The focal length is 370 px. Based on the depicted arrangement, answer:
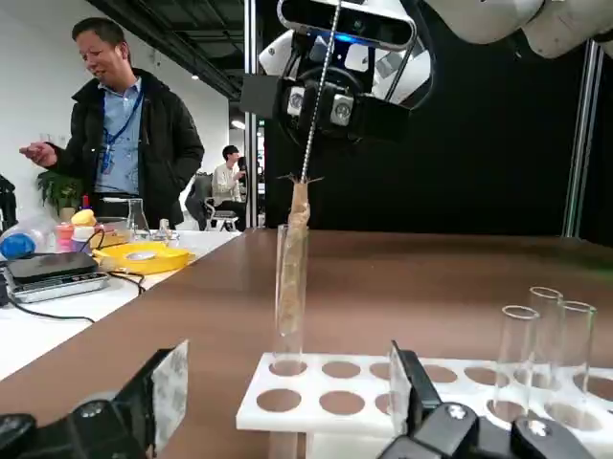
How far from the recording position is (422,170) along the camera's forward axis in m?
1.334

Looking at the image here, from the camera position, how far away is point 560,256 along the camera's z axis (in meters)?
0.978

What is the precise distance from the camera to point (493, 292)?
2.229 ft

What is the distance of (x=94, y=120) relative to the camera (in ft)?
4.506

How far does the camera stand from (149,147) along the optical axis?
4.559ft

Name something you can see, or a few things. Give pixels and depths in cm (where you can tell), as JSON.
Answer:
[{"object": "tubes", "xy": [515, 360], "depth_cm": 17.6}, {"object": "rack", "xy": [321, 396], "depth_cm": 19.6}, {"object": "tabletop", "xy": [191, 335]}, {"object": "brush", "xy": [310, 140]}]

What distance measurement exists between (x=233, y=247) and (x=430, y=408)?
997 millimetres

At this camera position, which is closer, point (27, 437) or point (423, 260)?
point (27, 437)

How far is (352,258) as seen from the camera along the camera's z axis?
3.098 feet

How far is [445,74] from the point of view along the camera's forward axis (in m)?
1.274

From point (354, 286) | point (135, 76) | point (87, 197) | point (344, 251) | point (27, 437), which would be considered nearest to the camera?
point (27, 437)

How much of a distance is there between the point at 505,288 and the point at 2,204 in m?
1.371

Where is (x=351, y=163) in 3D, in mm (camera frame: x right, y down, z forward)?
(156, -263, 1362)

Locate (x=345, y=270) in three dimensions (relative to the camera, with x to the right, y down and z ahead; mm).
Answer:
(83, 79, 834)

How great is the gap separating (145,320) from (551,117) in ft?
4.537

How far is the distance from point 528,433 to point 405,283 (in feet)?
2.164

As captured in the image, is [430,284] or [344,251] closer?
[430,284]

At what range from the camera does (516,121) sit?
4.156 ft
